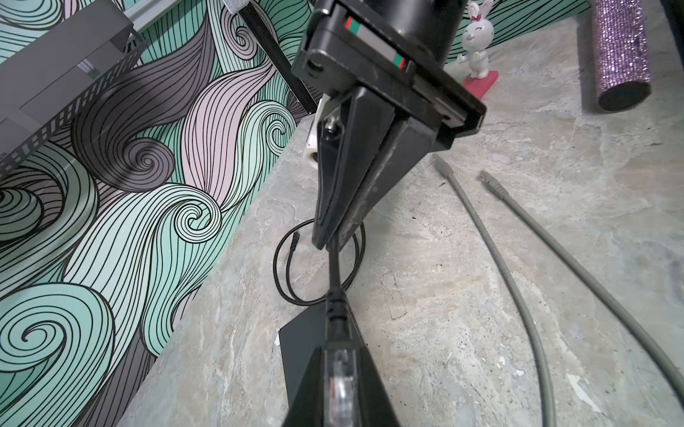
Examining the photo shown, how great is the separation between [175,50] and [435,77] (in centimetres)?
65.1

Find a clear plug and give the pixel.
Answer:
(339, 373)

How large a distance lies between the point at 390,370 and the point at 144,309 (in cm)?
53.0

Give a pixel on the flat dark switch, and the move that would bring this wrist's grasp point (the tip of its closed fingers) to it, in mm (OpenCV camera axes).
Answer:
(295,354), offset (-49, 101, 195)

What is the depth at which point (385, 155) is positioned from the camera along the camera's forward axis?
0.118 metres

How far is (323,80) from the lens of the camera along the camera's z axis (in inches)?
4.54

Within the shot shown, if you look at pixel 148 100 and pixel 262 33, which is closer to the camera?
pixel 148 100

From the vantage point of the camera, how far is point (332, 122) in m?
0.143

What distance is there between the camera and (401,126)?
0.114m

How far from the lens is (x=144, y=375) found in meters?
0.503

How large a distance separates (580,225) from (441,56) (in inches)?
8.57

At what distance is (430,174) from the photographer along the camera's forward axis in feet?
1.169

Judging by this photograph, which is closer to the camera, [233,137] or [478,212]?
[478,212]

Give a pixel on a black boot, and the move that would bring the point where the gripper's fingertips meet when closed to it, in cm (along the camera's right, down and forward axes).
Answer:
(337, 310), offset (0.1, -1.7, 0.2)

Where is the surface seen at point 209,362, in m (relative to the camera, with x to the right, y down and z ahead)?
(-0.213, 0.224, 0.402)

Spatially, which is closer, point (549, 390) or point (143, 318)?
point (549, 390)

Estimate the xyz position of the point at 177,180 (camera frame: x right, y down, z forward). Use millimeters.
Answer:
(-364, -82, 547)

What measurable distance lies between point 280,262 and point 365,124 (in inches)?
14.57

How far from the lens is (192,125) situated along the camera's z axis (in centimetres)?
56.6

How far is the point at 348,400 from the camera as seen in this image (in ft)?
0.244
